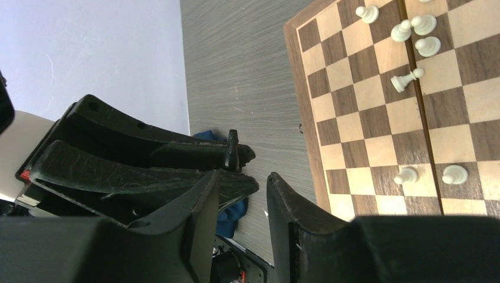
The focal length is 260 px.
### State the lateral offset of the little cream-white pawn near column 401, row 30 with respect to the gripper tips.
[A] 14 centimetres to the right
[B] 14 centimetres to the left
A

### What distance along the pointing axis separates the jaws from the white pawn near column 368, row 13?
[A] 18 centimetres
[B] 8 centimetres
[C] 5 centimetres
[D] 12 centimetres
A

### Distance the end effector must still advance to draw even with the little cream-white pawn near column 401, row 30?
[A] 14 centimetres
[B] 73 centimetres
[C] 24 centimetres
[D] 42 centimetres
A

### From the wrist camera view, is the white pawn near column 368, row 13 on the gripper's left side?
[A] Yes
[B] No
B

